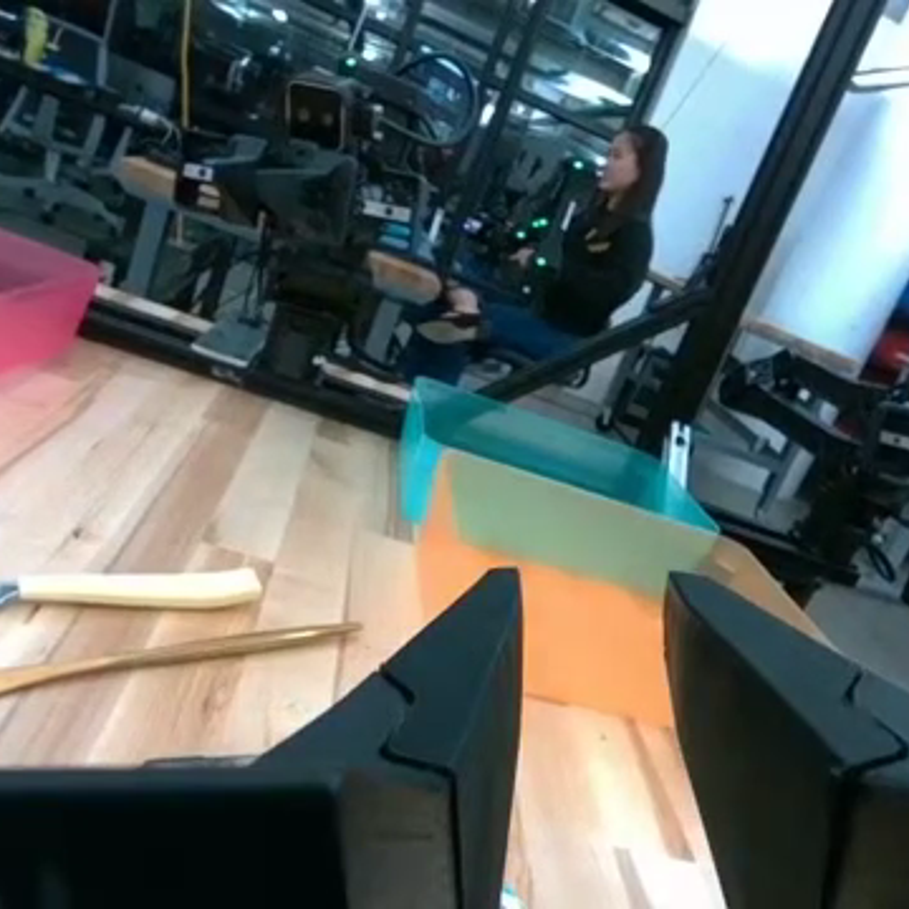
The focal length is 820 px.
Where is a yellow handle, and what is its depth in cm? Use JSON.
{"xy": [218, 589], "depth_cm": 42.4}
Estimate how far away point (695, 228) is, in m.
4.442
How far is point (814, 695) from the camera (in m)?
0.070
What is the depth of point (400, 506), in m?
0.629
